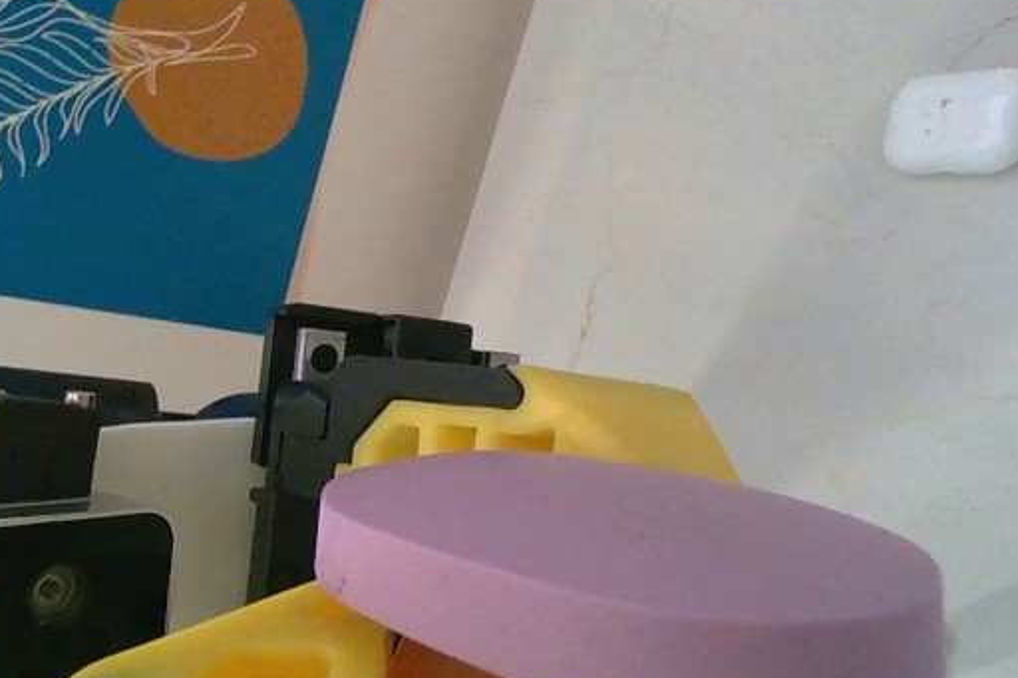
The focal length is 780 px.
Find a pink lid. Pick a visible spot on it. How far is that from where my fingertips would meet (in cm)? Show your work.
Where the fingertips would meet: at (460, 600), depth ≈ 9.4 cm
Pink lid: at (659, 599), depth ≈ 5.5 cm
Forward = object depth - fingertip depth = 5.5 - 9.4 = -3.9 cm
Right of the fingertips ≈ 1.3 cm
Down from the fingertips ≈ -1.4 cm
Total distance = sqrt(forward^2 + right^2 + down^2) = sqrt((-3.9)^2 + 1.3^2 + (-1.4)^2) = 4.3 cm
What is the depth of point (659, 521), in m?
0.070
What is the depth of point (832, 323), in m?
0.388
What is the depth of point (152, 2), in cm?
59.9
